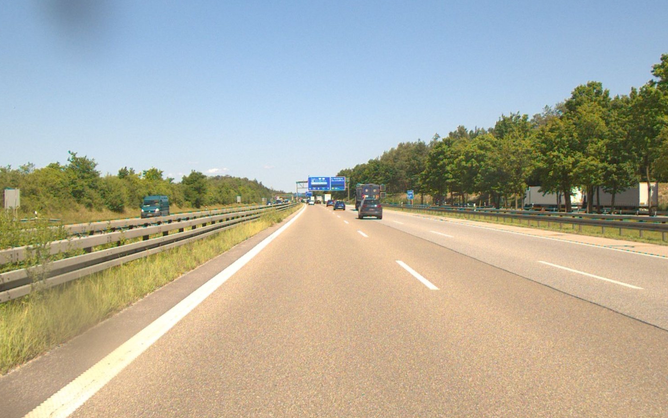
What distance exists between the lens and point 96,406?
5300mm

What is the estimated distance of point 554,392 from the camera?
5.81 metres

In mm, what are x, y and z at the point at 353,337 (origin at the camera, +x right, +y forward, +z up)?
(221, 8164, -1370)

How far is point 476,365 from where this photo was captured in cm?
676

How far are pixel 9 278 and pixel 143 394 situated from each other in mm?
3167

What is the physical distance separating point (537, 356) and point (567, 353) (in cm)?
42

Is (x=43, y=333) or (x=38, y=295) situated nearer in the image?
(x=43, y=333)

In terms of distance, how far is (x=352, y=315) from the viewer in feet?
31.4

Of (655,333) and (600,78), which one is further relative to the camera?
(600,78)

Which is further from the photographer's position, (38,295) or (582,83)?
(582,83)

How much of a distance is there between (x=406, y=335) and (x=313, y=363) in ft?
5.70

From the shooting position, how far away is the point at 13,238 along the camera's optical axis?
9365 millimetres

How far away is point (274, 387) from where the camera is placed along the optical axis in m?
5.92

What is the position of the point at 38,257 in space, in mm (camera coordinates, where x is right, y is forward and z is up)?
(-3811, 9357, -590)

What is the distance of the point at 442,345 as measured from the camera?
7.64 metres

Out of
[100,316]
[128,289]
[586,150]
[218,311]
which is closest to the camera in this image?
[100,316]

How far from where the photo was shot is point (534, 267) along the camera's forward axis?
53.8 feet

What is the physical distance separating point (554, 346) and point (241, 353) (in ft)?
10.7

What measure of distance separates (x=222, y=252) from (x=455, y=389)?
590 inches

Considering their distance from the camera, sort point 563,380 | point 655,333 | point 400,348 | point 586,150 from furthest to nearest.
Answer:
point 586,150, point 655,333, point 400,348, point 563,380

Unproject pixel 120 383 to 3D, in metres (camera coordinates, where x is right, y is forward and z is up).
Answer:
(-1.76, 5.99, -1.37)

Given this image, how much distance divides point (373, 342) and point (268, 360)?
1.43 m

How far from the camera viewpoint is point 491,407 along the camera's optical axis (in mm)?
5367
